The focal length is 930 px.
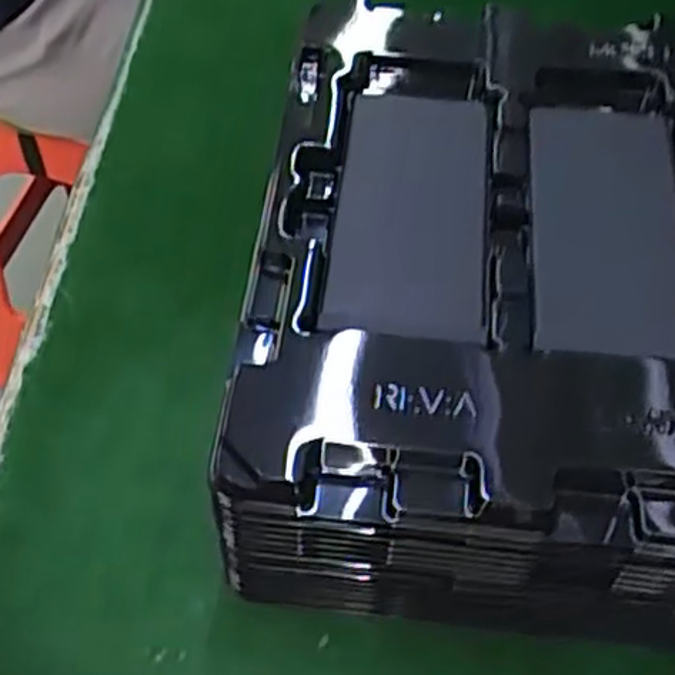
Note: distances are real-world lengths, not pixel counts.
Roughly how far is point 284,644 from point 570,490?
0.334ft

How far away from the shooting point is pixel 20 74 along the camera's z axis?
2.463 ft

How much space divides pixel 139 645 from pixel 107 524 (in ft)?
0.14

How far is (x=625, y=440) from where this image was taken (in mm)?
240

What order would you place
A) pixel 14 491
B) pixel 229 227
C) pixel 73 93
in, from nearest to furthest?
1. pixel 14 491
2. pixel 229 227
3. pixel 73 93

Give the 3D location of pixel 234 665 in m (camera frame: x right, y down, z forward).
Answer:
(-0.031, 0.100, 0.275)

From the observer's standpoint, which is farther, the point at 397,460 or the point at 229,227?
the point at 229,227

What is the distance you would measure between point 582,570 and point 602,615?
0.102ft

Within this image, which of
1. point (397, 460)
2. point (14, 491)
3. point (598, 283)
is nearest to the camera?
point (397, 460)

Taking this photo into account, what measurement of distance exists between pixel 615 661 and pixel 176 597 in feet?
0.45

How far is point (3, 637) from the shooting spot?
27.6 centimetres

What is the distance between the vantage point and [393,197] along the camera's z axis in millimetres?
358

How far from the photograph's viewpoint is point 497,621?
275 millimetres

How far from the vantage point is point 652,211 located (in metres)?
0.30

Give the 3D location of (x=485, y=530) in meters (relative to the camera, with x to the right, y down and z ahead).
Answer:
(0.037, 0.049, 0.233)

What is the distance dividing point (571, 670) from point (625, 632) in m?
0.02

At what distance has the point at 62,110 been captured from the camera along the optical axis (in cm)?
78.3

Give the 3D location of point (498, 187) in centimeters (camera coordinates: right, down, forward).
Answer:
(5.2, -4.8, 30.6)

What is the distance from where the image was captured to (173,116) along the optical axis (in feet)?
1.42

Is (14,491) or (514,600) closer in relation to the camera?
(514,600)

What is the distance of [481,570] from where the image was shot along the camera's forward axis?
9.83 inches
